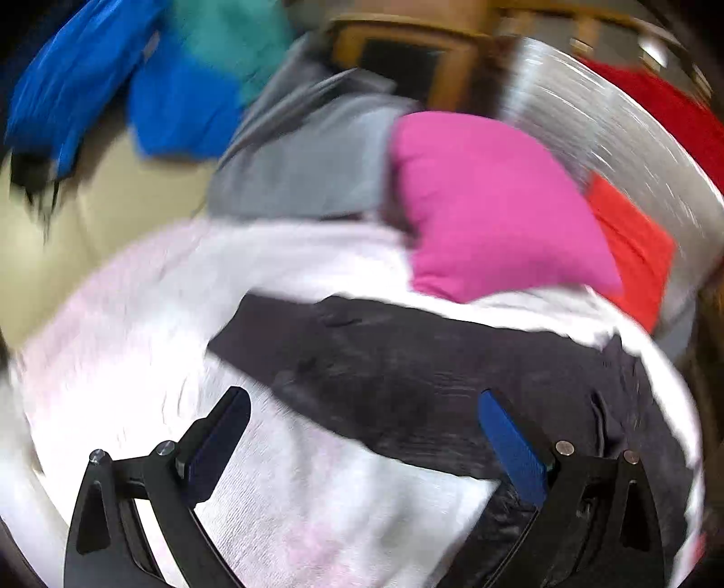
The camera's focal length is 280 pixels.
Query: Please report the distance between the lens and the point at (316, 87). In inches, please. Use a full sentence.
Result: From the lens, the point at (316, 87) is about 13.1 inches away.
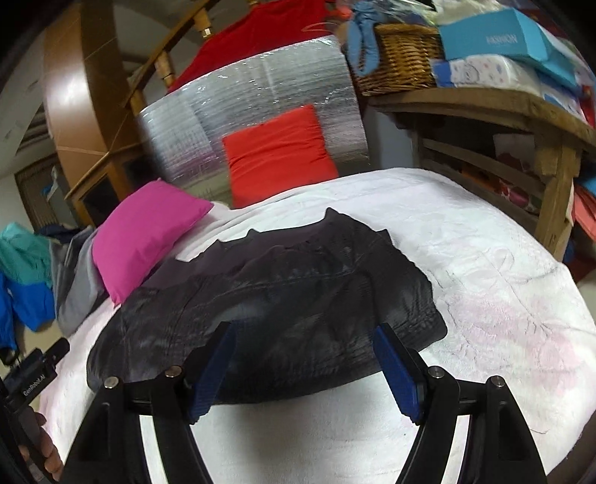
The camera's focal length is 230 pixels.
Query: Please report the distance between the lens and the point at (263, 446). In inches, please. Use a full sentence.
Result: From the lens, the point at (263, 446) is about 5.7 inches away.
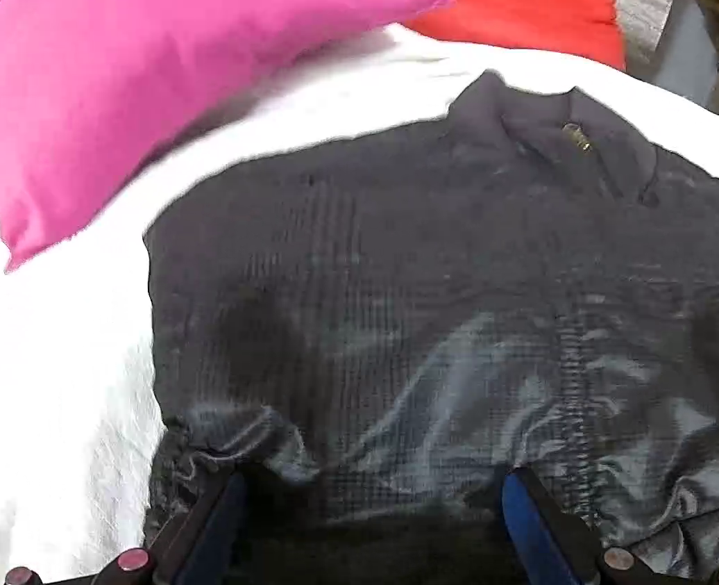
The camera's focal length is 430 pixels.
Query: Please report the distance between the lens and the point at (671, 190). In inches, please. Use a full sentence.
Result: From the lens, the point at (671, 190) is about 9.4 inches away.
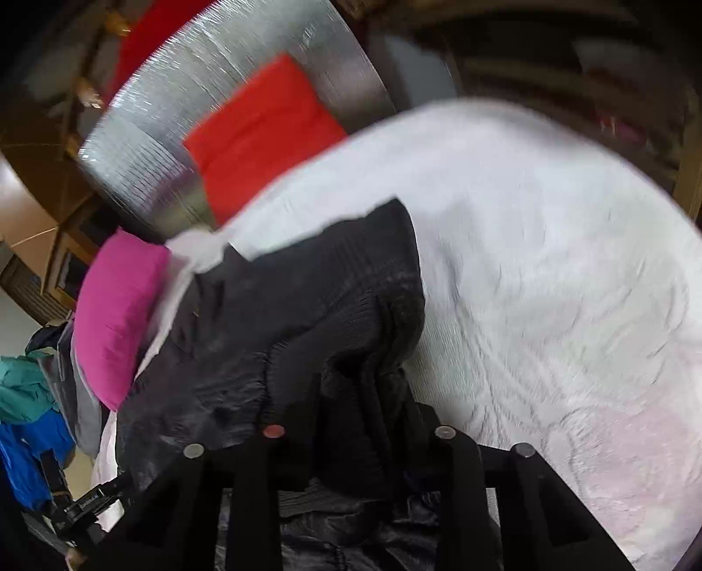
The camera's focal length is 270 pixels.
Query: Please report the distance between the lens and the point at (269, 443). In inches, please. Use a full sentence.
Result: From the lens, the point at (269, 443) is about 2.8 inches away.
